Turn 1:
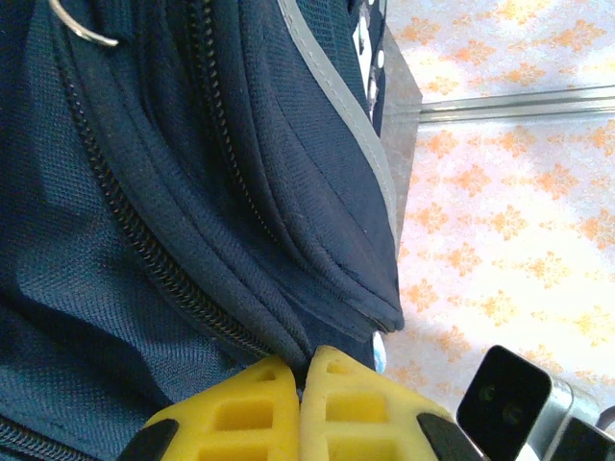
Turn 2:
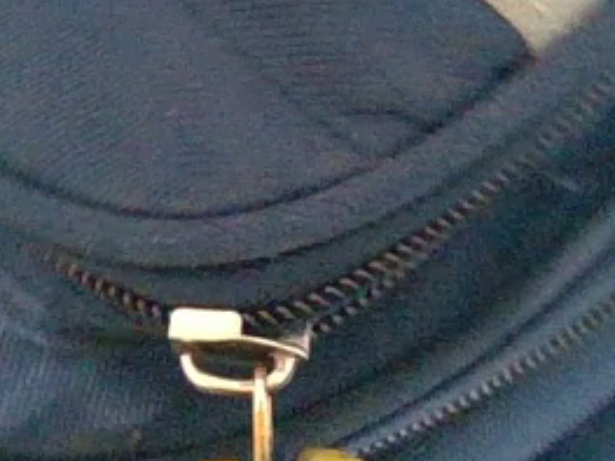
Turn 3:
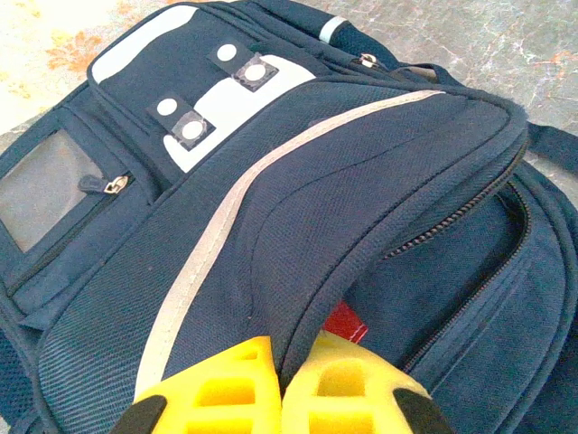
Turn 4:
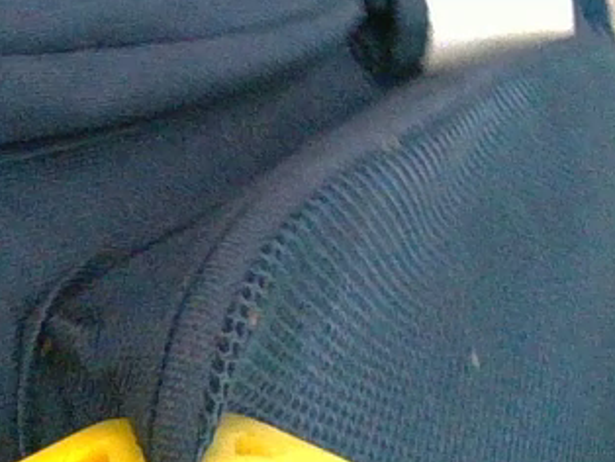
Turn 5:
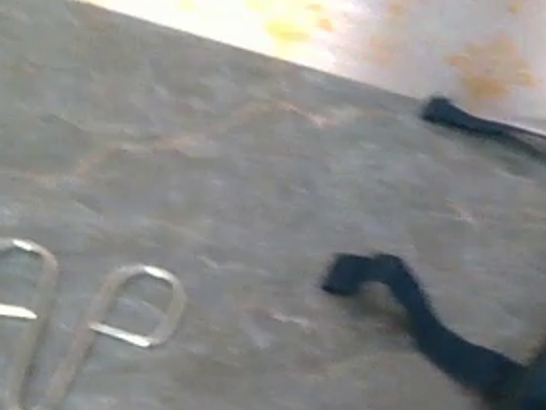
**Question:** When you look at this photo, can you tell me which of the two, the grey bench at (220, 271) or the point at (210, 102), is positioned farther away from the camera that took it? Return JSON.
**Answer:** {"value": "point at (210, 102)"}

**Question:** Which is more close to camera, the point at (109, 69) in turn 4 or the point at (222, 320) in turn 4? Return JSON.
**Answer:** {"value": "point at (222, 320) in turn 4"}

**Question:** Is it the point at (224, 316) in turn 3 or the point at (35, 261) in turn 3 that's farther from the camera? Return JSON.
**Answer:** {"value": "point at (35, 261) in turn 3"}

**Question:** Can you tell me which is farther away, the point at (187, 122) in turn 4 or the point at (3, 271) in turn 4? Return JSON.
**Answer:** {"value": "point at (187, 122) in turn 4"}

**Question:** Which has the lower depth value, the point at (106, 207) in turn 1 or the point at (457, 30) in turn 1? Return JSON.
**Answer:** {"value": "point at (106, 207) in turn 1"}

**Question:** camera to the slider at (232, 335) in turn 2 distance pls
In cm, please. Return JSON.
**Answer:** {"value_cm": 11.7}

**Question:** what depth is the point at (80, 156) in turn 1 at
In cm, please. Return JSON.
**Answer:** {"value_cm": 6.8}

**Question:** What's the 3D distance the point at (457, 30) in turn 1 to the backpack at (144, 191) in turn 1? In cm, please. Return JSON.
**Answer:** {"value_cm": 57.5}

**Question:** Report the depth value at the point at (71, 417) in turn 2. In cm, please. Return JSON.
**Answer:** {"value_cm": 12.9}

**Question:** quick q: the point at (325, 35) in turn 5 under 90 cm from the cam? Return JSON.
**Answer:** {"value": true}

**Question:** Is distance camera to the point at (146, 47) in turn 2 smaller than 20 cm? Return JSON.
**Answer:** {"value": true}

